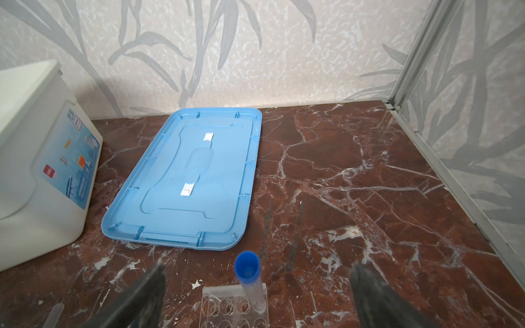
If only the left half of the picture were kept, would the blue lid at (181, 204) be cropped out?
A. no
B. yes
A
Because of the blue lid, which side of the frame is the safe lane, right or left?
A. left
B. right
B
